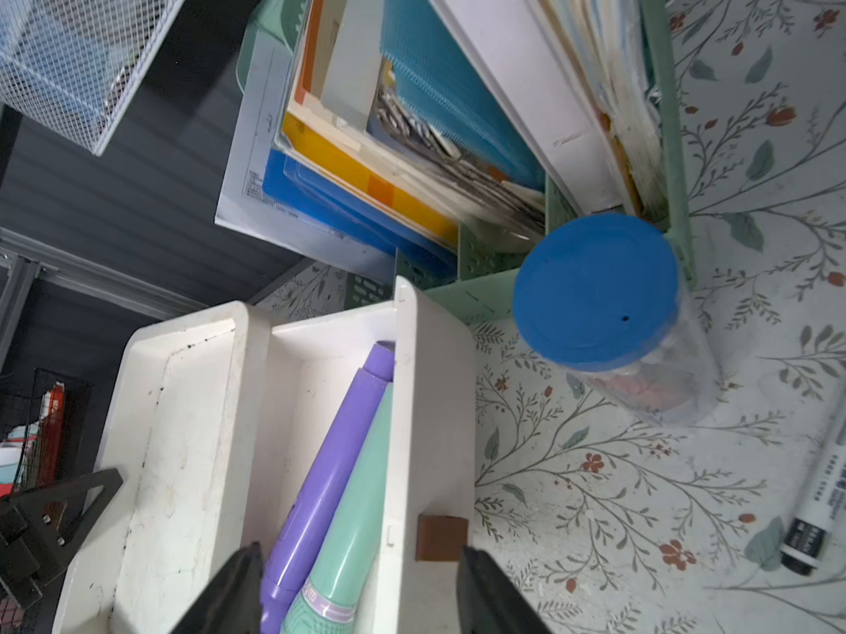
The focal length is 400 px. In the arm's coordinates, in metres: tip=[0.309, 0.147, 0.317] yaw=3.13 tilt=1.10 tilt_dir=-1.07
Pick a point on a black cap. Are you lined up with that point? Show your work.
Black cap: pixel (794, 564)
Going straight down, the gripper lands at: (648, 549)
Gap right in the picture ≈ 0.076 m
Gap up in the picture ≈ -0.005 m
Picture right, in the arm's axes = (cos(yaw), sin(yaw)) = (cos(3.13), sin(3.13)) = (-1.000, 0.012)
Picture up, in the arm's axes = (-sin(yaw), cos(yaw)) = (-0.012, -1.000)
Move = gap right × picture right + gap up × picture up = 0.076 × (-1.000, 0.012) + (-0.005) × (-0.012, -1.000) = (-0.076, 0.006) m
Target = tip + move = (0.309, 0.147) + (-0.076, 0.006) = (0.233, 0.153) m
Distance to move = √((-0.076)² + 0.006²) = 0.076 m
Lined up (within 0.02 m)? 0.076 ≥ 0.02, so no
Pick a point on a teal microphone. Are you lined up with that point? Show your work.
Teal microphone: pixel (316, 633)
Going straight down, the gripper lands at: (648, 549)
Gap right in the picture ≈ -0.147 m
Gap up in the picture ≈ -0.045 m
Picture right, in the arm's axes = (cos(yaw), sin(yaw)) = (cos(3.13), sin(3.13)) = (-1.000, 0.012)
Picture up, in the arm's axes = (-sin(yaw), cos(yaw)) = (-0.012, -1.000)
Move = gap right × picture right + gap up × picture up = -0.147 × (-1.000, 0.012) + (-0.045) × (-0.012, -1.000) = (0.148, 0.043) m
Target = tip + move = (0.309, 0.147) + (0.148, 0.043) = (0.457, 0.190) m
Distance to move = √(0.148² + 0.043²) = 0.154 m
Lined up (within 0.02 m)? 0.154 ≥ 0.02, so no
